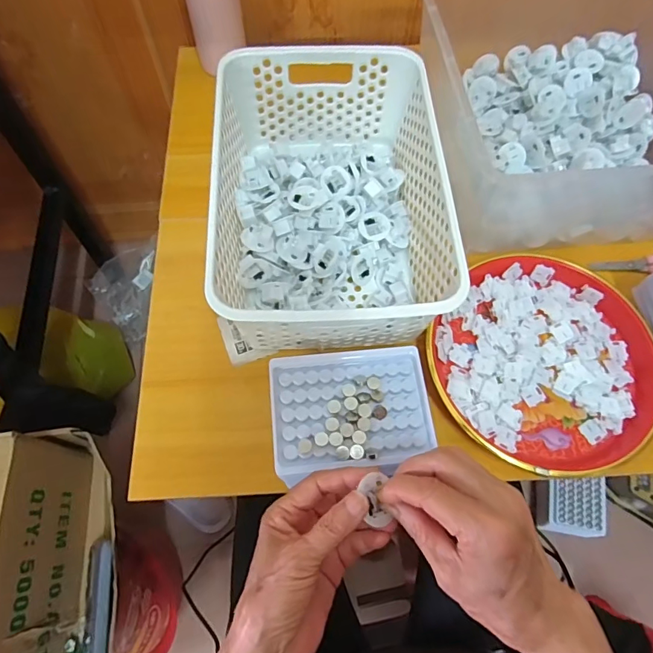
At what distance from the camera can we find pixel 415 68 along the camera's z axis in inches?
18.30

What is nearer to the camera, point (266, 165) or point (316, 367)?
point (316, 367)

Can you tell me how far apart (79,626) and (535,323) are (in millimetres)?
570

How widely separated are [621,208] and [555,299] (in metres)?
0.143

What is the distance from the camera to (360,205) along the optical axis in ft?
1.592

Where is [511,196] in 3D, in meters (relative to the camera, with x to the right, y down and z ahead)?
(0.200, -0.141, 0.493)

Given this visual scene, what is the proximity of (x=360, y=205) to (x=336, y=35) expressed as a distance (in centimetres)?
36.9

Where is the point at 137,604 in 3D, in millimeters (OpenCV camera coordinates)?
(-249, 365, 583)

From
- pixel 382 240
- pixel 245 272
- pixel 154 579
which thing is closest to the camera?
pixel 245 272

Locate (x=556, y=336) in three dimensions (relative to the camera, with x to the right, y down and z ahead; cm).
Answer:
(23.1, 1.0, 45.5)

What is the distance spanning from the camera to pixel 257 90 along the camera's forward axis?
49.5 cm

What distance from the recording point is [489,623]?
24.4 centimetres

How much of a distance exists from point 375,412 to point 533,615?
171 mm

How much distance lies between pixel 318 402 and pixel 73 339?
64.4 centimetres

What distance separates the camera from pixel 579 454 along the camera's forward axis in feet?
1.356

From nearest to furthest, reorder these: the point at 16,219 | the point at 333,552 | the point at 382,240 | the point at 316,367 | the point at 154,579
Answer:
the point at 333,552 → the point at 316,367 → the point at 382,240 → the point at 154,579 → the point at 16,219

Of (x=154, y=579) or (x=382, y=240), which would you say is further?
(x=154, y=579)

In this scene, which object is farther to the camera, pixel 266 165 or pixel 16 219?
pixel 16 219

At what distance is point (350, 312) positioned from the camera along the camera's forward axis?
1.147 feet

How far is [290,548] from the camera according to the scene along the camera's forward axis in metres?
0.266

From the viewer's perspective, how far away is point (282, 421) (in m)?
0.365

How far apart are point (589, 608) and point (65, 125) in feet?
3.175

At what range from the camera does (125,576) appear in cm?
56.7
